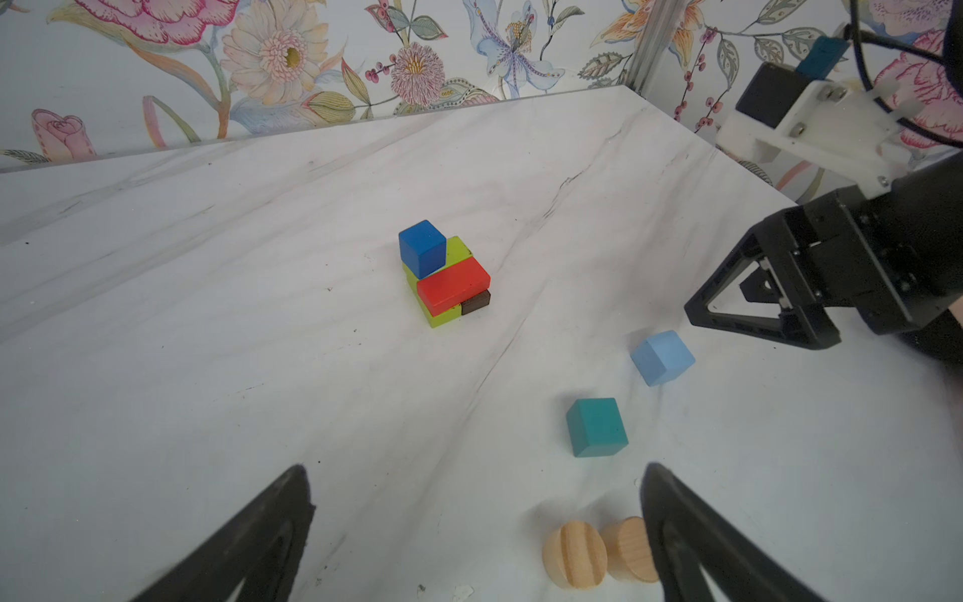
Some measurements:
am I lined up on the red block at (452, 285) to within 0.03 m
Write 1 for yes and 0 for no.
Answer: 0
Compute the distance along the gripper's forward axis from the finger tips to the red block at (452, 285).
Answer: 20.7 cm
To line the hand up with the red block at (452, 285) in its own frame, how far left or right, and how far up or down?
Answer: 1.8 cm to the left, 4.0 cm down
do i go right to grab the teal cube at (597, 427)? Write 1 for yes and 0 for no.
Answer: 1
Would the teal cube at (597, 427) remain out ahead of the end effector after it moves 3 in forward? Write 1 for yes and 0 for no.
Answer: 1
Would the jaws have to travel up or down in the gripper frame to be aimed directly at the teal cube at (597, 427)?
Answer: down
